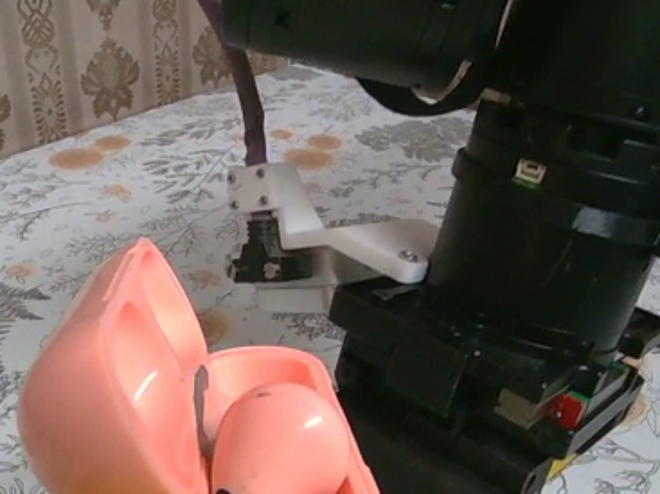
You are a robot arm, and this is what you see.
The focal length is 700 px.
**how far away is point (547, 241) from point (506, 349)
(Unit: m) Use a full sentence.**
As the crow flies, point (506, 349) to point (547, 241) is 0.028 m.

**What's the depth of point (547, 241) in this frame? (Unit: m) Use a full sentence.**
In this image, the depth of point (547, 241) is roughly 0.178 m.

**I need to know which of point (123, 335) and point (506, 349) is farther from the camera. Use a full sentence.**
Measured from the camera, the farther of point (123, 335) and point (506, 349) is point (506, 349).

